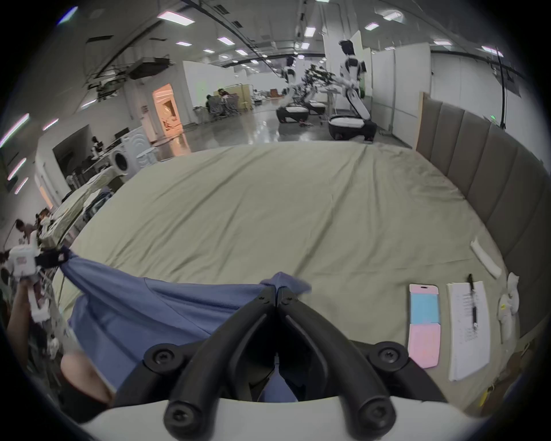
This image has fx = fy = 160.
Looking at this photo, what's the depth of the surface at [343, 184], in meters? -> ~0.47 m
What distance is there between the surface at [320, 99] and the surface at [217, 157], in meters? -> ~5.10 m
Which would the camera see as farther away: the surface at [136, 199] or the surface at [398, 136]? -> the surface at [398, 136]
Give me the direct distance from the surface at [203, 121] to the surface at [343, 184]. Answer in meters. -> ~7.51 m
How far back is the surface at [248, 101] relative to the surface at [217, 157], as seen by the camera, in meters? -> ~5.28 m
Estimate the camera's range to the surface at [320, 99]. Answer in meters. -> ~4.08 m
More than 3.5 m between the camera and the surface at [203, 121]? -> yes
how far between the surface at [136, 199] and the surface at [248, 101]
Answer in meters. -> ~7.59 m
